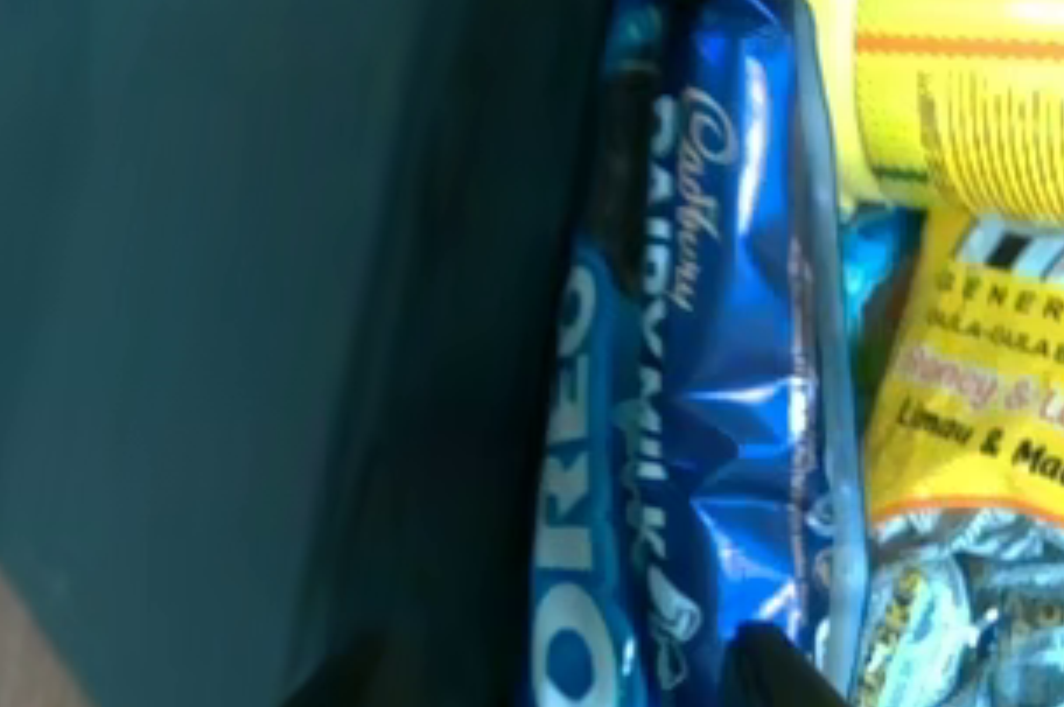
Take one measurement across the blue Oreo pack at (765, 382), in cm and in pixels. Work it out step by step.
Actual size ≈ 3.2 cm
Endpoints: (642, 393), (847, 375)
Size in the image = √((847 - 642)² + (393 - 375)²) = 206 px
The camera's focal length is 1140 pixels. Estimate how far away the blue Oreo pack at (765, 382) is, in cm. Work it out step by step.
Depth = focal length × actual size / size in the image = 1140 × 3.2 / 206 = 17.7 cm
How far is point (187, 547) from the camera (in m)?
0.221
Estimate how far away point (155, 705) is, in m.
0.221
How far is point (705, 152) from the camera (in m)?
0.173
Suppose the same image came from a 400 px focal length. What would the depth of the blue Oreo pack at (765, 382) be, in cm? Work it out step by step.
Depth = focal length × actual size / size in the image = 400 × 3.2 / 206 = 6.2 cm
